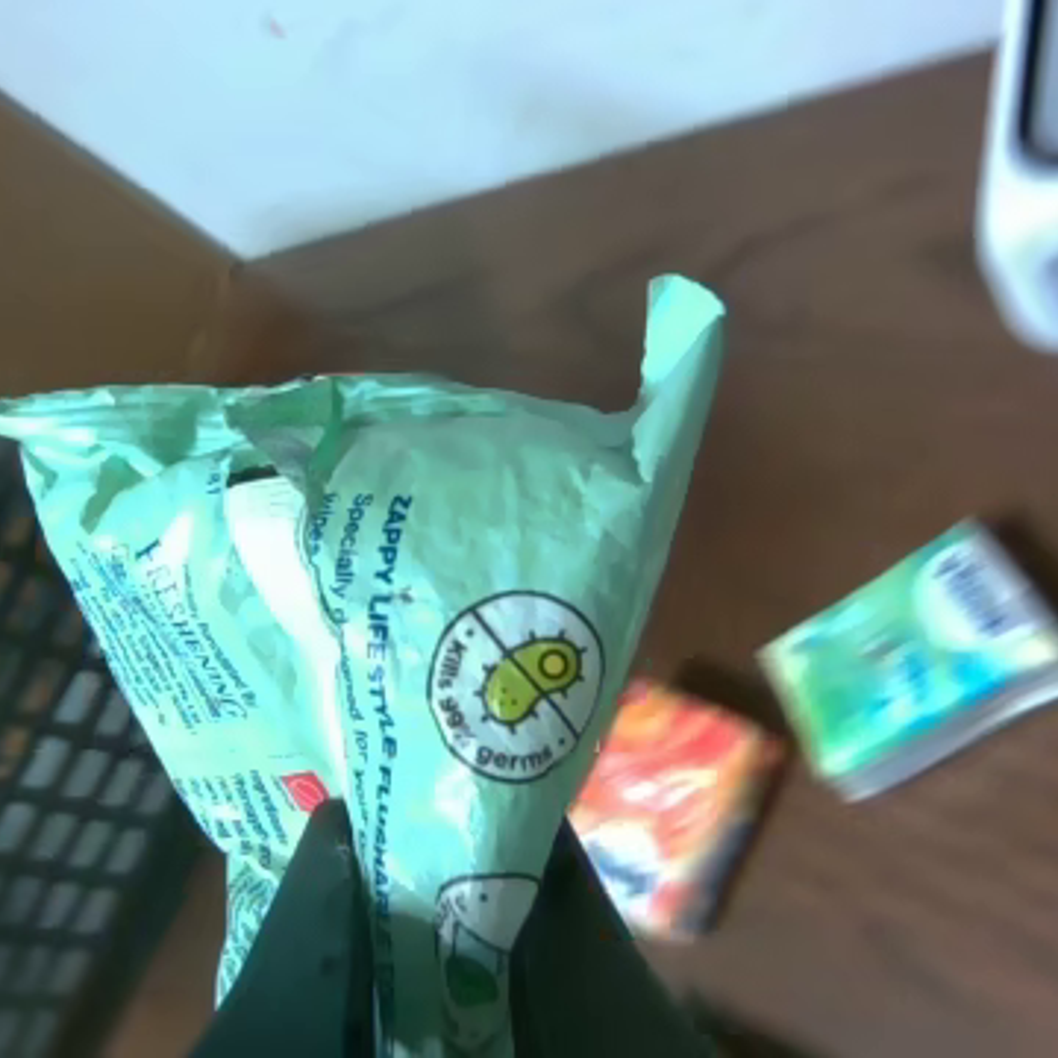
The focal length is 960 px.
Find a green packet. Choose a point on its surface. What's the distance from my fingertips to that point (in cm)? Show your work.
Where the fingertips would meet: pixel (401, 875), depth ≈ 9.5 cm
Green packet: pixel (944, 650), depth ≈ 26.7 cm
Ahead = object depth − fingertip depth = 26.7 − 9.5 = 17.2 cm
Right of the fingertips ≈ 15.3 cm
Down from the fingertips ≈ 0.1 cm
Distance = √(ahead² + right² + down²) = √(17.2² + 15.3² + 0.1²) = 23.0 cm
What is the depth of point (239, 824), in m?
0.112
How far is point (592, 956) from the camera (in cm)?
6.3
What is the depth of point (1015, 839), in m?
0.262
